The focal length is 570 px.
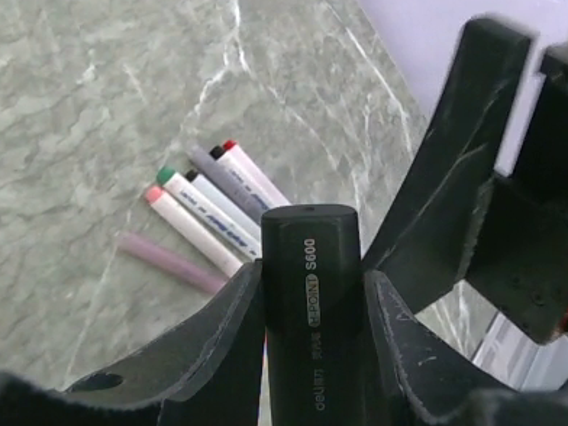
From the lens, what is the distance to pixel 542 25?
1.646ft

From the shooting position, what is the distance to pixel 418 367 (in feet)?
0.267

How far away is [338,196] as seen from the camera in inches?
18.01

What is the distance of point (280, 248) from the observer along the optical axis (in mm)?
137

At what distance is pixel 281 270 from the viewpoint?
0.138 meters

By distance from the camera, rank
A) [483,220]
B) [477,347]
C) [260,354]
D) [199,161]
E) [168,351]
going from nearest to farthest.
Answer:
[168,351]
[260,354]
[483,220]
[199,161]
[477,347]

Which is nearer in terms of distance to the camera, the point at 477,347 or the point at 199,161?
the point at 199,161

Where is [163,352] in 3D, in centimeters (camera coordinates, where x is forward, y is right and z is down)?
(9.1, -1.9, 2.2)

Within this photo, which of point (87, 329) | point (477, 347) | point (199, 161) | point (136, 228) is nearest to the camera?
point (87, 329)

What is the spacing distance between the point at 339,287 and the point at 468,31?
8.5 centimetres

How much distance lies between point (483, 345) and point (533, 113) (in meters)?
0.393

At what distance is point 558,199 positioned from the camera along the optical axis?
0.556ft

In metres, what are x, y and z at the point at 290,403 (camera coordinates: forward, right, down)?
(0.146, 0.002, 0.049)

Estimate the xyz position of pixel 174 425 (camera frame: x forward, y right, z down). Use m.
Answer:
(0.063, -0.012, 0.023)

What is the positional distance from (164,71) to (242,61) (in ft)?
0.230

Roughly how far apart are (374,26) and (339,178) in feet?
0.659

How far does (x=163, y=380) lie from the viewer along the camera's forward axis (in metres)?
0.078

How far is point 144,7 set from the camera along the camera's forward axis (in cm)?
39.4

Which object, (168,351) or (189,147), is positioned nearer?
(168,351)

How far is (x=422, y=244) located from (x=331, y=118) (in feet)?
1.025

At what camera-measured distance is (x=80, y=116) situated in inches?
13.56

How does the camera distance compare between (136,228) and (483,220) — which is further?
(136,228)

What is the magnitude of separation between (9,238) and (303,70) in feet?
0.876
